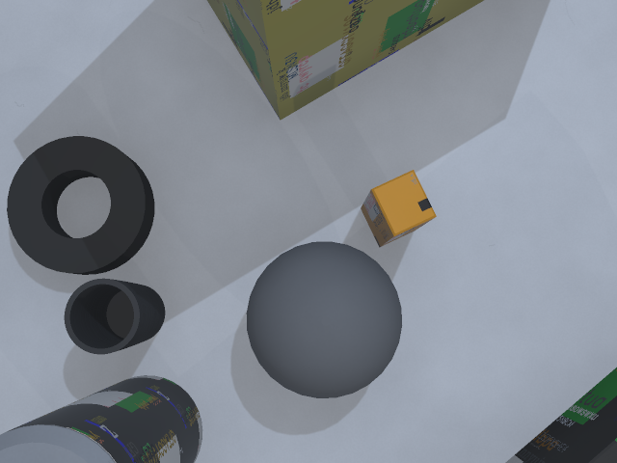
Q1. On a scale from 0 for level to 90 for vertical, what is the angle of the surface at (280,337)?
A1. Approx. 36 degrees.

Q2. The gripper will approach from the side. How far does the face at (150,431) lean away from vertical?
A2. Approx. 0 degrees.

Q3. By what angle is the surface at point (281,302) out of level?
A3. Approx. 36 degrees.

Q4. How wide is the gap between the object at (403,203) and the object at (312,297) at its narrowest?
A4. Approx. 0.010m.

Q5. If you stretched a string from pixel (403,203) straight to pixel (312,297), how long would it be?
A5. Approx. 0.053m.

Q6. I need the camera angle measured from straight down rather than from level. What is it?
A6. Approx. 6 degrees.

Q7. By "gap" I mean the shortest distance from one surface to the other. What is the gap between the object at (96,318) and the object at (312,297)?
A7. Approx. 0.042m.

